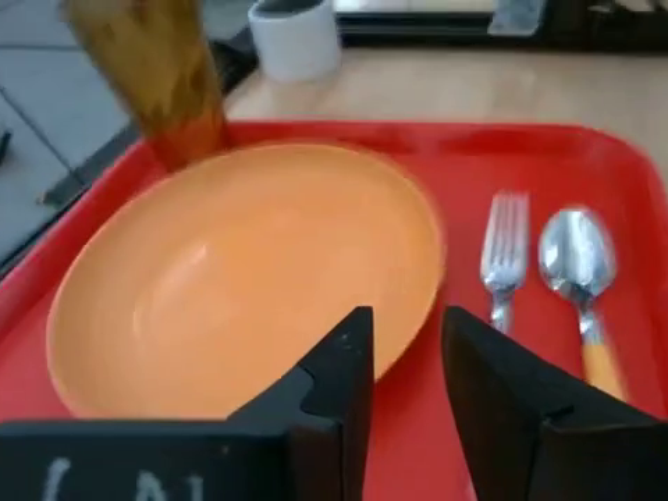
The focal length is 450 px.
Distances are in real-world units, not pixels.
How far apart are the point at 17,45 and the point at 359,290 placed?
450.0cm

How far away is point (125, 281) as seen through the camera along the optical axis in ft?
1.086

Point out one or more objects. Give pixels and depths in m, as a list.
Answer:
- fork (505,258): 0.290 m
- cup (157,77): 0.341 m
- plate (248,279): 0.329 m
- spoon (579,279): 0.261 m

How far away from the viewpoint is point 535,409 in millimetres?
59

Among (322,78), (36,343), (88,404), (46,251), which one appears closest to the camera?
(88,404)

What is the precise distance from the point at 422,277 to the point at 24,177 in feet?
8.909

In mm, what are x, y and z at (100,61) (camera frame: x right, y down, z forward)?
(-165, -134, 331)

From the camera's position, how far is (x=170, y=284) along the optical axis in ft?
1.112

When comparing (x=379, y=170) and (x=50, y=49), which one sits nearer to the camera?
(x=379, y=170)

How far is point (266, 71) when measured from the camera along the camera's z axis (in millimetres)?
558

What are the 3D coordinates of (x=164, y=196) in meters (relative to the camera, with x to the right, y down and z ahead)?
(-0.134, -0.042, 0.367)

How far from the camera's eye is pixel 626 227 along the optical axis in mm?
297

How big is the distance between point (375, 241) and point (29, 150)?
2.884 m

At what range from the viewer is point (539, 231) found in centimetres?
31.1

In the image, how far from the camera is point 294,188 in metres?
0.375

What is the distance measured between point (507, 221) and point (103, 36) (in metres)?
0.303

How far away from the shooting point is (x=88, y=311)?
0.304 m

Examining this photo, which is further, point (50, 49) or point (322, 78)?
point (50, 49)
